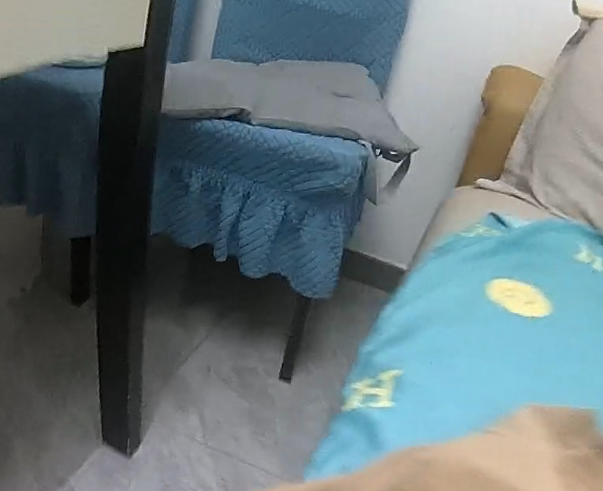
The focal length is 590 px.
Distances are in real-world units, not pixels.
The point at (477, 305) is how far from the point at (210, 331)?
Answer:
61.8 centimetres
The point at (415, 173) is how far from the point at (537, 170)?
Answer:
34.4 centimetres
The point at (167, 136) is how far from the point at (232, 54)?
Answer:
39.8 centimetres
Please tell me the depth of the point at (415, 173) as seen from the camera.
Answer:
119.0 centimetres
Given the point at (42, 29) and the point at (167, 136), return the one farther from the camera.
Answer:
The point at (167, 136)
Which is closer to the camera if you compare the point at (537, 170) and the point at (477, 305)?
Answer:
The point at (477, 305)
